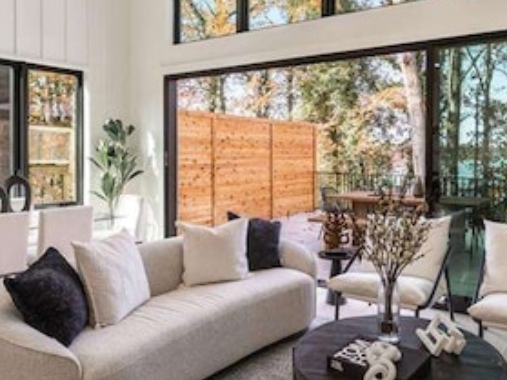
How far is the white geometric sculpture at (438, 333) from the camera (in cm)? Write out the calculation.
Endpoints: (431, 318), (459, 355)
True size ≈ 21.0 cm
Size in pixels = √((459 − 431)² + (355 − 318)²) = 46 px
Focal length ≈ 490 px
Distance from the camera = focal length × true size / size in pixels = 490 × 21.0 / 46 = 223.7 cm
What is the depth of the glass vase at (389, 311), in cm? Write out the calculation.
Endpoints: (395, 280), (395, 344)
True size ≈ 31.7 cm
Size in pixels = 344 − 280 = 64 px
Distance from the camera = focal length × true size / size in pixels = 490 × 31.7 / 64 = 242.7 cm
